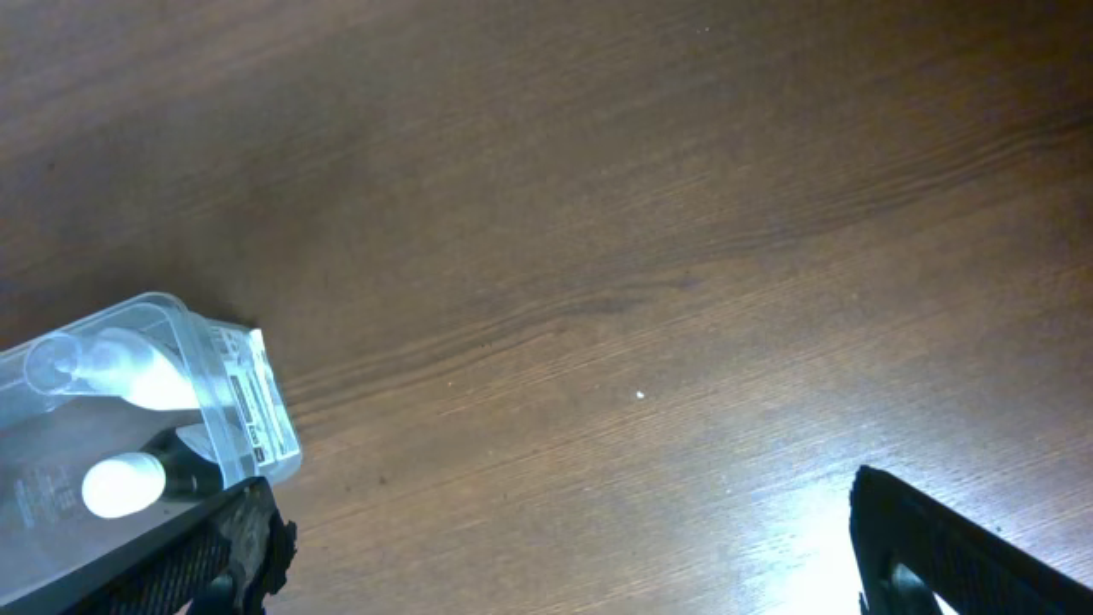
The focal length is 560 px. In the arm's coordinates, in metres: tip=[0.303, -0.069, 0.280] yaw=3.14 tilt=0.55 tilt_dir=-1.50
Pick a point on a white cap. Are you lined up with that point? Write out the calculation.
White cap: pixel (127, 477)
Spot straight below the gripper: (562, 408)
Error right in the image ≈ -0.223 m
Error up in the image ≈ -0.031 m
Image right, in the arm's axes = (cos(yaw), sin(yaw)) = (cos(3.14), sin(3.14)) = (-1.000, 0.002)
Image up, in the arm's axes = (-sin(yaw), cos(yaw)) = (-0.002, -1.000)
Move = error right × image right + error up × image up = -0.223 × (-1.000, 0.002) + (-0.031) × (-0.002, -1.000) = (0.223, 0.031) m
New position = tip + move = (0.303, -0.069) + (0.223, 0.031) = (0.526, -0.038) m
Length of the move = √(0.223² + 0.031²) = 0.225 m
Lined up (within 0.02 m)? 0.225 ≥ 0.02, so no
